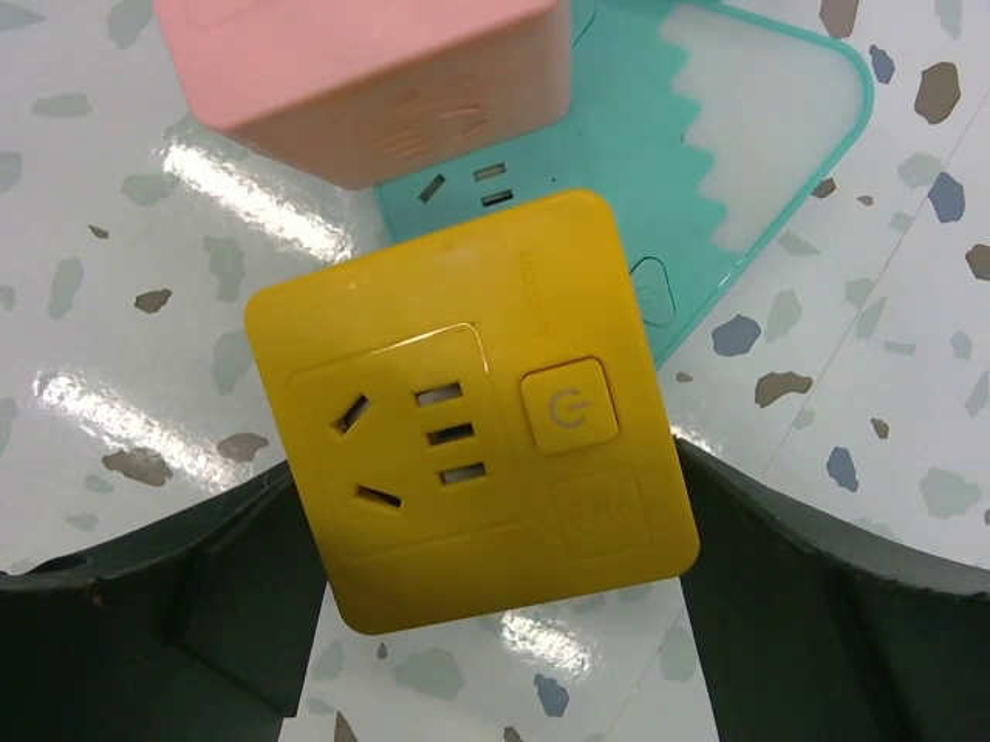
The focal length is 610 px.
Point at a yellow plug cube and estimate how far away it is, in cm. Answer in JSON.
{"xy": [472, 410], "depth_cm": 8.9}
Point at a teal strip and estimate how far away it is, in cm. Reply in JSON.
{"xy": [727, 155], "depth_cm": 13.7}
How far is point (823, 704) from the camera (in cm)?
7.4
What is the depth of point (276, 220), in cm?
17.2
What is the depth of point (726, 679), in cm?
10.7
